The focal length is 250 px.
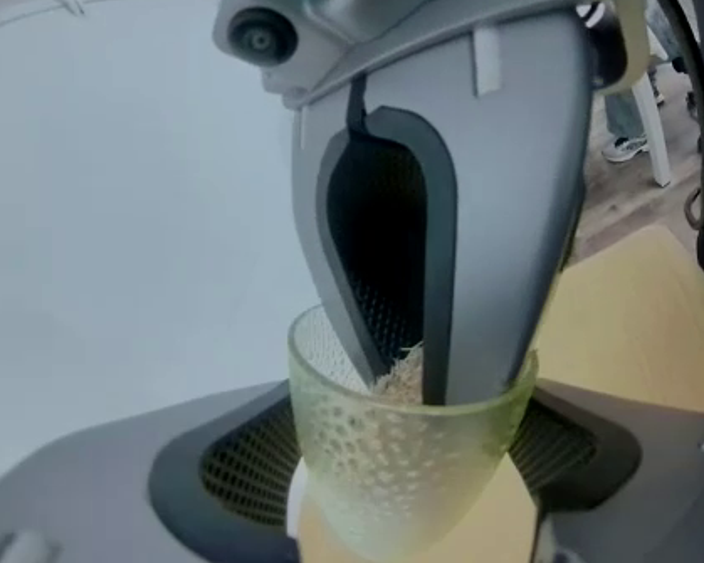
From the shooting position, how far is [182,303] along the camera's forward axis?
43.1 cm

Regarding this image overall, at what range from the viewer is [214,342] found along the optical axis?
441mm

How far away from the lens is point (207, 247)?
0.50 m

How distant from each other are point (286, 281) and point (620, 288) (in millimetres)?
582

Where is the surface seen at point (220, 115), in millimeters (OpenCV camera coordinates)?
(-404, -472, 635)

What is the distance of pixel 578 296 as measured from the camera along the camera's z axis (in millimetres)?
198

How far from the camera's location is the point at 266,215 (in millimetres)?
615

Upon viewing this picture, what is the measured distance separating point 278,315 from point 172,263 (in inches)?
9.01

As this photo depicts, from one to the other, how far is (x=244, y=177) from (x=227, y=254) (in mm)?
231

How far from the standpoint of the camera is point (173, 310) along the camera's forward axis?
1.371 feet

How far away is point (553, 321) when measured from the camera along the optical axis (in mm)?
213

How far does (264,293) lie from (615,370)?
57.0 cm

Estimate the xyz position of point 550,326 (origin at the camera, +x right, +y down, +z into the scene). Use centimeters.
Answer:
(20.3, 5.2, 21.4)

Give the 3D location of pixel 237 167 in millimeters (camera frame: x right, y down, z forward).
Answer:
(-306, -289, 614)

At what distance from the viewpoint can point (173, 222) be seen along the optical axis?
18.42 inches

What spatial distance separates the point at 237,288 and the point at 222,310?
55 mm

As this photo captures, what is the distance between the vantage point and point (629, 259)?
0.531 ft

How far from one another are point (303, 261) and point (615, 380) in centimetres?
61.3
